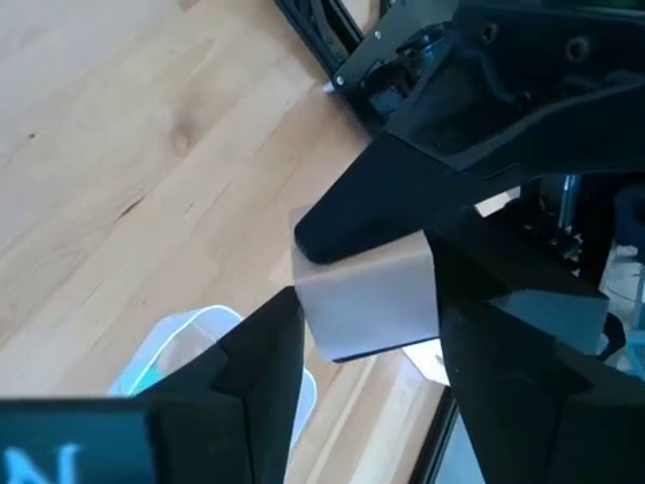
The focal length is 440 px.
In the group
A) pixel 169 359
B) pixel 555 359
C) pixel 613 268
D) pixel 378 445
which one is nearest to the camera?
pixel 555 359

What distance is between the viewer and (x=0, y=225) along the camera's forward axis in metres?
0.314

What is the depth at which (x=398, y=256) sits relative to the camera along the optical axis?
9.3cm

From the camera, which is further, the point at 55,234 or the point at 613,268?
the point at 55,234

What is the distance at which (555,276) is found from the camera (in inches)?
4.76

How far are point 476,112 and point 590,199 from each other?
0.050m

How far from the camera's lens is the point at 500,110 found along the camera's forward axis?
0.338ft

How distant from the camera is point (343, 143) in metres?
0.539

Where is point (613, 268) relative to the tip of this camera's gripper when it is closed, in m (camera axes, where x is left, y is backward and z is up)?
(-0.077, -0.021, 0.010)

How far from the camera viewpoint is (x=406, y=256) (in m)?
0.093

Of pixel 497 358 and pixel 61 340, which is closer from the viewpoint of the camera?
pixel 497 358

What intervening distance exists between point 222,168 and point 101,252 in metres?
0.137

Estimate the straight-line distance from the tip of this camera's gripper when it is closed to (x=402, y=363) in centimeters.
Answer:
49.5

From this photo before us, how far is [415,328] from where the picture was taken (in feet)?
0.342

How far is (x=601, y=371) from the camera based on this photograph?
2.55 inches

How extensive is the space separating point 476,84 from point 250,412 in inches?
3.66

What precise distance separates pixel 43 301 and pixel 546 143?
0.356 metres

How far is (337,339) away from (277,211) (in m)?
0.372

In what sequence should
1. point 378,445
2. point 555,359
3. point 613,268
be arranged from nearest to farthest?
point 555,359 < point 613,268 < point 378,445

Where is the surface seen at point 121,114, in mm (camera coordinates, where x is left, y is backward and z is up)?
(174, -373, 110)

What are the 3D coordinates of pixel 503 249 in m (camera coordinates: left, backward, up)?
(-0.054, -0.130, -0.002)

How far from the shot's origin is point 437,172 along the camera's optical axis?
0.092 meters

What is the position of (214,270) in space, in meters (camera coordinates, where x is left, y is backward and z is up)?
(0.104, -0.417, -0.027)

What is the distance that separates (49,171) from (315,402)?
0.338m

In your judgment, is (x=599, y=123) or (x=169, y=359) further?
(x=169, y=359)

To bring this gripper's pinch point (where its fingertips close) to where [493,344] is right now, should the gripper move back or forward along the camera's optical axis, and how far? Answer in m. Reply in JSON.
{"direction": "back", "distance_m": 0.032}

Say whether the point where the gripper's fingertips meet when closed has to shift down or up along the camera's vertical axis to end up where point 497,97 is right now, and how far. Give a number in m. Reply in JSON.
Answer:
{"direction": "up", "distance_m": 0.053}
